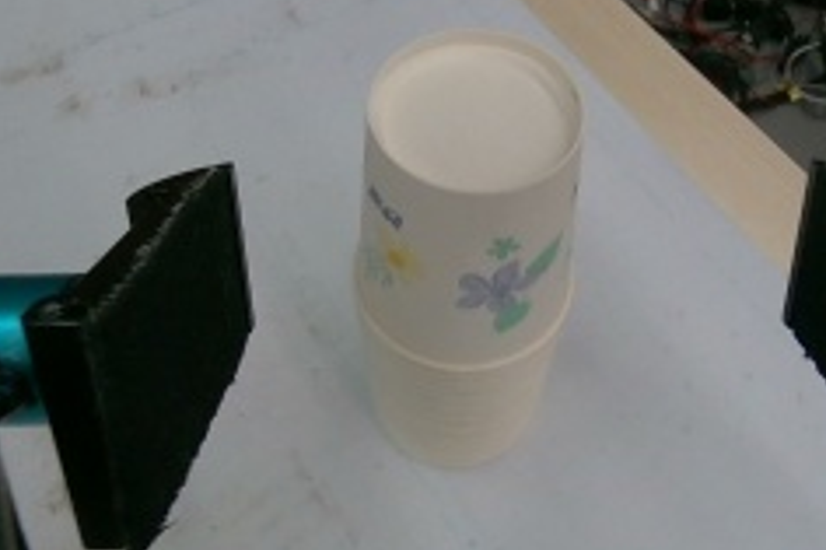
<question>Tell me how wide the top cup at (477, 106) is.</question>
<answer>Width-wise, the top cup at (477, 106) comes in at 2.1 in.</answer>
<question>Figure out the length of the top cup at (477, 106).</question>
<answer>The overall length of the top cup at (477, 106) works out to 3.8 in.</answer>
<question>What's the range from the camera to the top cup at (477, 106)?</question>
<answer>Relative to the camera, the top cup at (477, 106) sits at a depth of 7.5 in.</answer>
